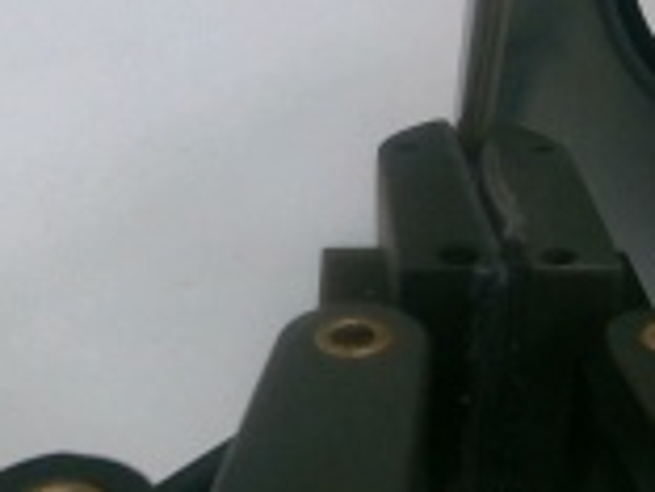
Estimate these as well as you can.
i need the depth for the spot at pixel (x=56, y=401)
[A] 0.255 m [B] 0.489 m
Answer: [A]
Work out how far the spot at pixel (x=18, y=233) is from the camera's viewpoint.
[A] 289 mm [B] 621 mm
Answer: [A]
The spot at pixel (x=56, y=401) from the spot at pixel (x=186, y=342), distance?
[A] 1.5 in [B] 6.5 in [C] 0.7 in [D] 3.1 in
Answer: [A]
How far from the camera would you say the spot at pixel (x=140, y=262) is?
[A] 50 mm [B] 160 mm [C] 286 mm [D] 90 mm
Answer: [C]
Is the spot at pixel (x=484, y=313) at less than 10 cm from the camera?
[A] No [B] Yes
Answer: [B]
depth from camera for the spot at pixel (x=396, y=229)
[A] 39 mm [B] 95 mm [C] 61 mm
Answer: [B]
